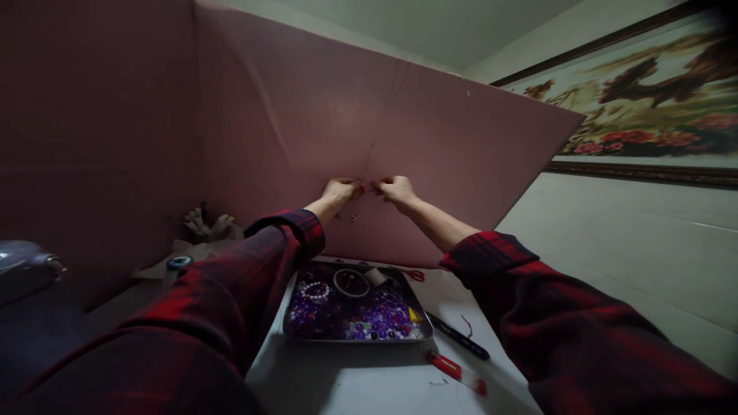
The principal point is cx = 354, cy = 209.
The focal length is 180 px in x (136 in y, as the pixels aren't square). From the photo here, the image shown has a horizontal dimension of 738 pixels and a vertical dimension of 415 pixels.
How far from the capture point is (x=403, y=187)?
32.9 centimetres

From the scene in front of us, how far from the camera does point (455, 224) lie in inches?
10.00

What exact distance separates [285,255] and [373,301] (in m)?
0.30

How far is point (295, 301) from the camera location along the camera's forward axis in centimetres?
34.4

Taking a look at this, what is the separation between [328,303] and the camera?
348 millimetres

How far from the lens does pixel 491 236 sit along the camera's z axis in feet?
0.73

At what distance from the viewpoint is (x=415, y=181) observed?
42.4cm

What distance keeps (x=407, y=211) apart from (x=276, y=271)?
0.748ft

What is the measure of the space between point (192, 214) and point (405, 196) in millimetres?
465

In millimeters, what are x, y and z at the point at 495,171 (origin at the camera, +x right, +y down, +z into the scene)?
(336, -119, 430)

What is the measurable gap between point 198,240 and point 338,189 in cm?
39.0

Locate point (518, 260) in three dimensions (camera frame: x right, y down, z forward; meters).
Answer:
(0.174, 0.073, 0.191)

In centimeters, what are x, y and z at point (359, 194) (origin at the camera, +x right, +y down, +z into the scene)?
(1.3, -4.4, 43.7)

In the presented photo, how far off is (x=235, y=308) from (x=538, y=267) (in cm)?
28.2

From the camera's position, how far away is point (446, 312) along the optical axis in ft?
1.35

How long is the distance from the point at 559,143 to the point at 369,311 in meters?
0.65

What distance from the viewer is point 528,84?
1.36 metres

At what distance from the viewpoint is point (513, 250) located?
0.664 ft
